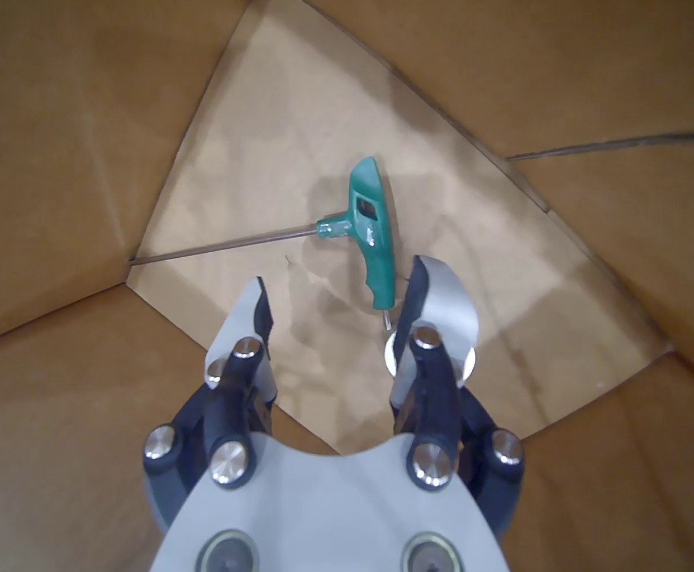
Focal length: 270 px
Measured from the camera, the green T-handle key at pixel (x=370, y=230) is 130 millimeters away.
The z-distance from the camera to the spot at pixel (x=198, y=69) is 124 millimeters.
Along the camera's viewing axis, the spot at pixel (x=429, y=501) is 54 millimeters out.
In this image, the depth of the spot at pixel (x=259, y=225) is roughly 157 millimeters.
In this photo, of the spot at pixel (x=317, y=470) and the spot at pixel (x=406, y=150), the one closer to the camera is the spot at pixel (x=317, y=470).
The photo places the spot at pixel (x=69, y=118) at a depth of 93 millimeters.
